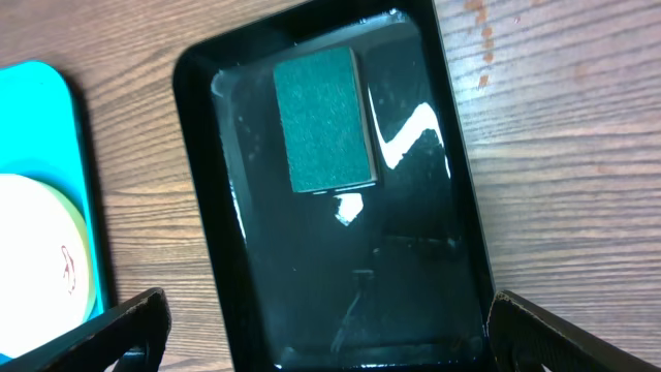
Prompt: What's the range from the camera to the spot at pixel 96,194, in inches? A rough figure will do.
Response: Around 13 inches.

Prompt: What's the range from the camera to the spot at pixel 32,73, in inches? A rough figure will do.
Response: Around 13 inches.

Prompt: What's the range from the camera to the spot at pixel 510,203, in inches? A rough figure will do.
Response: Around 9 inches.

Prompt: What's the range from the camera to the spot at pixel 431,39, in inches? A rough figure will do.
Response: Around 9 inches.

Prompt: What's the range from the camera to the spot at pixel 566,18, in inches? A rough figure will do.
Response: Around 8 inches.

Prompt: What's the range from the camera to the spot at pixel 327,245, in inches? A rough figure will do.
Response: Around 10 inches.

